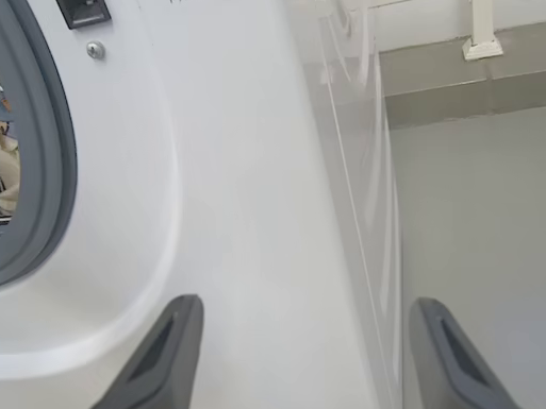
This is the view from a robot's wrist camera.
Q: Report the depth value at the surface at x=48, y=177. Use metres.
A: Depth: 0.311 metres.
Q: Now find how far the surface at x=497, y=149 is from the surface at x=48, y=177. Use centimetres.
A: Somewhere around 76.3 centimetres.
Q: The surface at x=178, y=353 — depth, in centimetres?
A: Around 8.2 centimetres.
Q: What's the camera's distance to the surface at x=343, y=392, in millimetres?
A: The camera is 358 millimetres from the surface at x=343, y=392.
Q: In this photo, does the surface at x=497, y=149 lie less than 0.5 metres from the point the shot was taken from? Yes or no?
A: No.
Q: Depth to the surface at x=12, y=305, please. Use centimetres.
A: About 39.3 centimetres from the camera.
